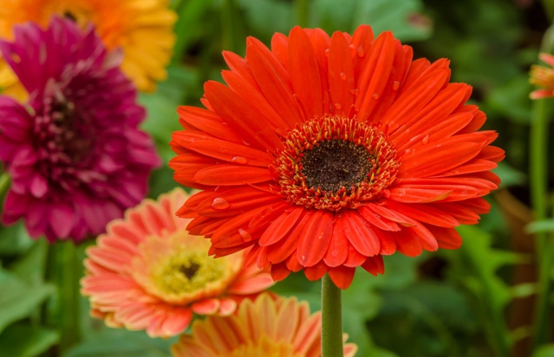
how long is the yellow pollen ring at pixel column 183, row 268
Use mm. I'd guess 42 millimeters.
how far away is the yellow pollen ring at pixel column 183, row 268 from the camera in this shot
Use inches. Depth: 16.9 inches.
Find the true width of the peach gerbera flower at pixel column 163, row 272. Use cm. I'd estimate 7.6 centimeters.
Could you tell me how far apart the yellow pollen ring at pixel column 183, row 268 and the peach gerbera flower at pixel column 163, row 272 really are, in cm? Straight line: 1.0 centimeters.
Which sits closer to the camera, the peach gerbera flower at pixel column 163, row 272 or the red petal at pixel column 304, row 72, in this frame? Closer: the red petal
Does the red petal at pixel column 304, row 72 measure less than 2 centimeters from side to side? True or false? true
